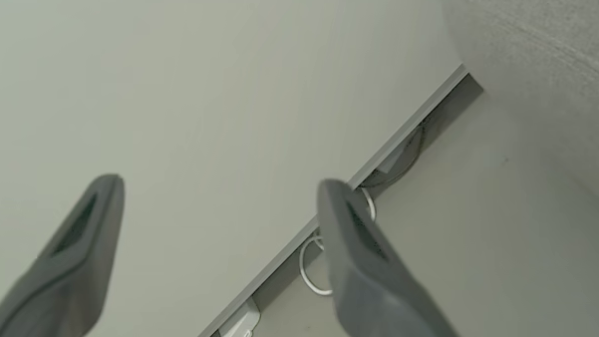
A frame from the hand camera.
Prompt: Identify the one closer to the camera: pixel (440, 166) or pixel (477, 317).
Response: Pixel (477, 317).

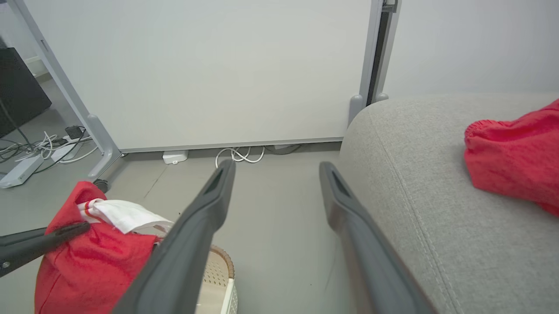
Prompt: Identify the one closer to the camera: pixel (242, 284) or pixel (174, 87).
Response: Pixel (242, 284).

